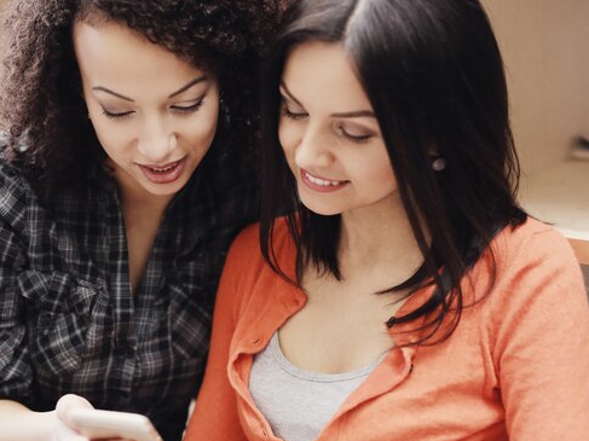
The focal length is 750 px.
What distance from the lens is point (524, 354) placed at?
800 millimetres

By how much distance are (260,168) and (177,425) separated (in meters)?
0.49

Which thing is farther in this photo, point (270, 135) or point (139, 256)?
point (139, 256)

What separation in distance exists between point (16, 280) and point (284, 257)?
0.39 metres

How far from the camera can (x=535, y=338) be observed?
80 cm

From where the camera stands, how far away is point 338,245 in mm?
1012

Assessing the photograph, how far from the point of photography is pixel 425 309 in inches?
34.1

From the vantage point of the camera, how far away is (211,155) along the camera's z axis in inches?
44.9

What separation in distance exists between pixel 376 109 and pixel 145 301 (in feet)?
1.66

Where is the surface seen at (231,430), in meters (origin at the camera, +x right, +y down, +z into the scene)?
(-0.09, 0.30, 1.05)

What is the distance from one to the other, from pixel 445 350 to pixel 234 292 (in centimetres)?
33

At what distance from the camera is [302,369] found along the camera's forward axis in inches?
36.9

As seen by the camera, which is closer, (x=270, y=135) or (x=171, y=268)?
(x=270, y=135)

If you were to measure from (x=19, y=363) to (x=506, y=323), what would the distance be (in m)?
0.67

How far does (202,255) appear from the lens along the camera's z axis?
1128 millimetres

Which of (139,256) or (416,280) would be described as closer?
(416,280)

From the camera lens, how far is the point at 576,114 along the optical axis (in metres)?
1.26

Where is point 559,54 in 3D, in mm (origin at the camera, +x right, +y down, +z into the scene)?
(410, -257, 1186)

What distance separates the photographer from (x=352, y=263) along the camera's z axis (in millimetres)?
985

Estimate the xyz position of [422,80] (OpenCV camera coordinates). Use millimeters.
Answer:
(128, -140, 758)

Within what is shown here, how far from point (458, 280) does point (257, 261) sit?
307 mm
